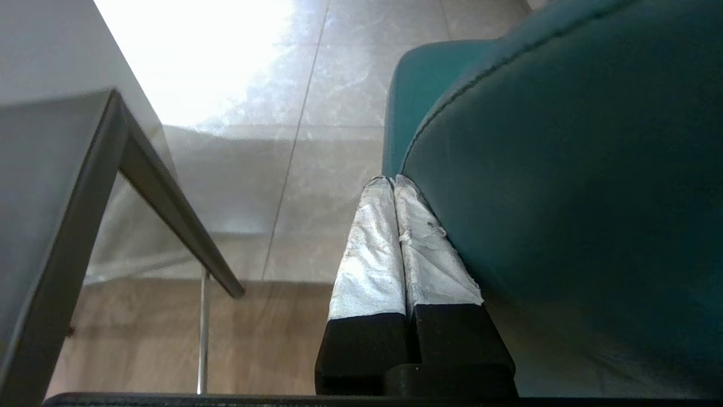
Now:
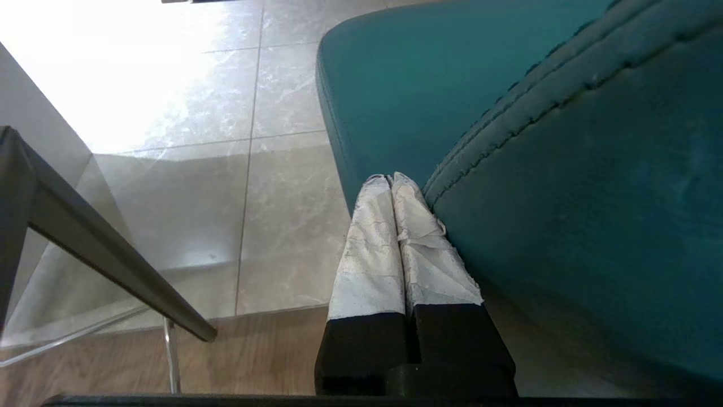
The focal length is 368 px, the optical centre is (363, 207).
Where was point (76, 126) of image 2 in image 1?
[150, 98]
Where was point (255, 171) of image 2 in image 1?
[298, 156]
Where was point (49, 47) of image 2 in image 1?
[137, 26]
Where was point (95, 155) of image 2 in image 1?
[163, 125]
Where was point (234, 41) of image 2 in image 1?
[297, 36]
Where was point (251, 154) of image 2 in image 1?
[296, 140]
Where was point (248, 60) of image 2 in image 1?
[307, 54]
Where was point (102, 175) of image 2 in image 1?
[167, 143]
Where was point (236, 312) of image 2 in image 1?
[263, 277]
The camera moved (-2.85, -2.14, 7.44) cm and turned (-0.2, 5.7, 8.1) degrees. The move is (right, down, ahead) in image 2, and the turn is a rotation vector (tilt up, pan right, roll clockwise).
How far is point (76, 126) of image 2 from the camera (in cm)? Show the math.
In image 1: (150, 98)
Lens distortion: small
Without the rotation = (150, 98) rotated by (0.2, -5.7, -8.1) degrees = (83, 125)
Parallax in x = 83 - 76 = 7 px, too small to triangulate
Depth ≈ 122.0 cm
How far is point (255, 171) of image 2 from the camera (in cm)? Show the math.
In image 1: (298, 156)
Lens distortion: small
Without the rotation = (298, 156) rotated by (0.2, -5.7, -8.1) degrees = (253, 166)
Parallax in y = 166 - 171 = -5 px, too small to triangulate
Depth ≈ 106.8 cm
